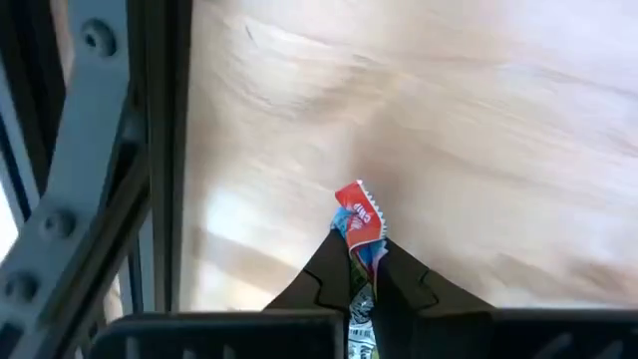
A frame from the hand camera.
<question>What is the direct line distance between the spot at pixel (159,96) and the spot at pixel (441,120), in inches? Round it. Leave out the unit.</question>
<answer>4</answer>
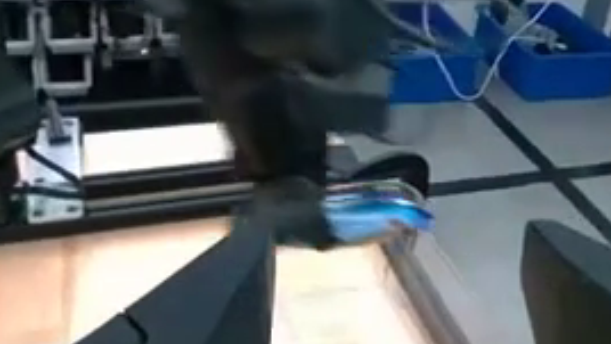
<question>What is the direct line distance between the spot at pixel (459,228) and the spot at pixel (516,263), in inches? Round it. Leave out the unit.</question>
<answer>8</answer>
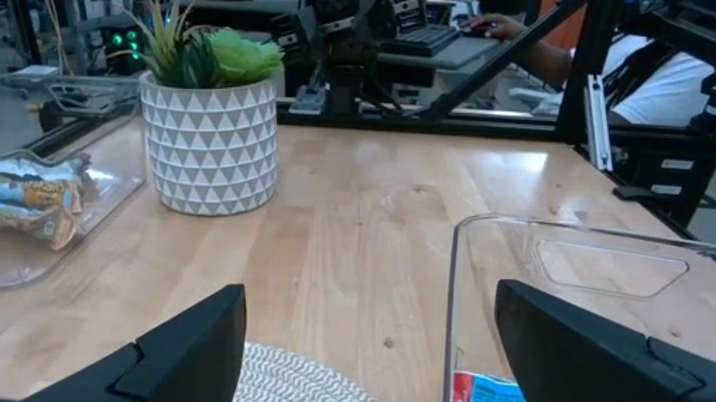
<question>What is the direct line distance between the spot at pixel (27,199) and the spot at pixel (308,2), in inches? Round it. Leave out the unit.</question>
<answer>15</answer>
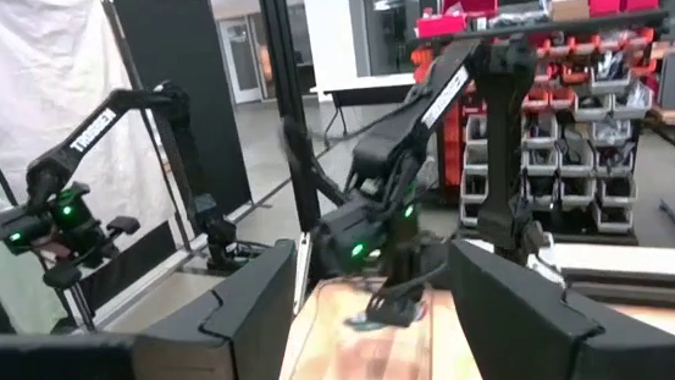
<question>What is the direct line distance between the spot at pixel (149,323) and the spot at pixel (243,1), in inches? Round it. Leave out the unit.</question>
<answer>146</answer>
